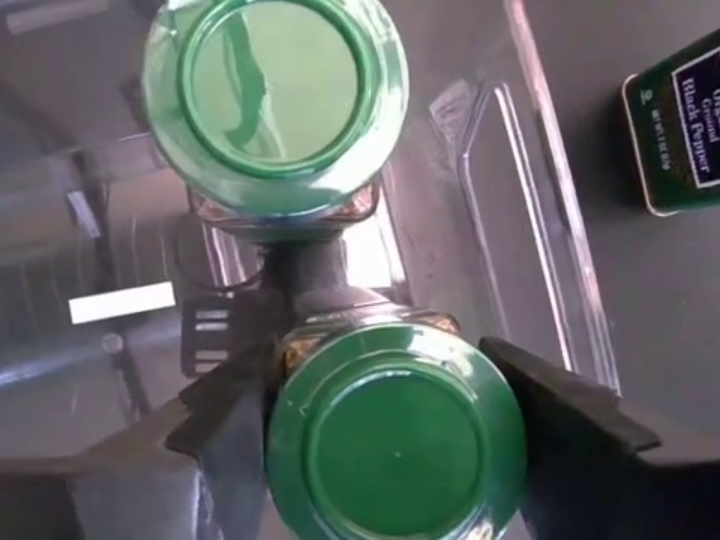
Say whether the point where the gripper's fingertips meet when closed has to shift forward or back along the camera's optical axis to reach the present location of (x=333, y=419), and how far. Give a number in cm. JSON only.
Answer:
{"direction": "back", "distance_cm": 3.0}

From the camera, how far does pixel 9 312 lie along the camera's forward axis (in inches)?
7.62

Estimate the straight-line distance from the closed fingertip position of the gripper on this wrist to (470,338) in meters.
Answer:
0.116

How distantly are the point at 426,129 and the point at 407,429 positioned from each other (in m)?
0.166

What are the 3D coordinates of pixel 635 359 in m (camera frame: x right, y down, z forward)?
(0.125, 0.041, 0.226)

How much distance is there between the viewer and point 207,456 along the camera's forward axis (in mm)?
64

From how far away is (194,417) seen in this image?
0.068m

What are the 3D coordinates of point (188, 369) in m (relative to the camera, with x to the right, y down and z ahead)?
(-0.072, 0.042, 0.201)

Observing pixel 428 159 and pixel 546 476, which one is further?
pixel 428 159

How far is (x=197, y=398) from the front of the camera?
0.243 ft

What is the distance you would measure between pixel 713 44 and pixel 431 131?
0.331 ft

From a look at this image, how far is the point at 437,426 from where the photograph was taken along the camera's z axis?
0.263 ft

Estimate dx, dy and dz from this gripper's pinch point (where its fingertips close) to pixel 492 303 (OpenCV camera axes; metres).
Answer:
(0.053, -0.004, 0.110)

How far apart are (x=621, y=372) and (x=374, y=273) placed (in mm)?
122

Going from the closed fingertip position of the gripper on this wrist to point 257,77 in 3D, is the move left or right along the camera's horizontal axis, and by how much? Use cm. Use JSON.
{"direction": "left", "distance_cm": 2.5}

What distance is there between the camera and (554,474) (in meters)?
0.076

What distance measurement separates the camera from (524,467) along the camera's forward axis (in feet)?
0.270

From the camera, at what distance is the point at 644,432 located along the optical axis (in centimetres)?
6.4

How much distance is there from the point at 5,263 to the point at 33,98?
2.79 inches

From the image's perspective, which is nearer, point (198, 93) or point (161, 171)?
point (198, 93)

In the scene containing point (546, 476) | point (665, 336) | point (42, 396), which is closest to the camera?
point (546, 476)

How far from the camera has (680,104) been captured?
0.587ft

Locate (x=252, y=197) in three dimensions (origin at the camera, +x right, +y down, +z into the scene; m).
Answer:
(-0.021, -0.014, 0.094)

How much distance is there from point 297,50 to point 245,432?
7.1 centimetres

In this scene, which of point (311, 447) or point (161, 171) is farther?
point (161, 171)

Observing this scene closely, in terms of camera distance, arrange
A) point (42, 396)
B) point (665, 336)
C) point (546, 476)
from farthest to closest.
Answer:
point (665, 336), point (42, 396), point (546, 476)

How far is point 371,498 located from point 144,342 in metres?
0.152
